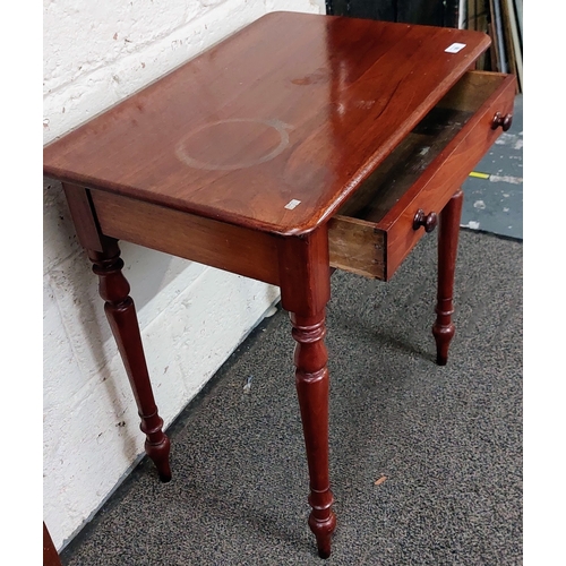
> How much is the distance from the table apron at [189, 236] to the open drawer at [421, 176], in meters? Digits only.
0.38
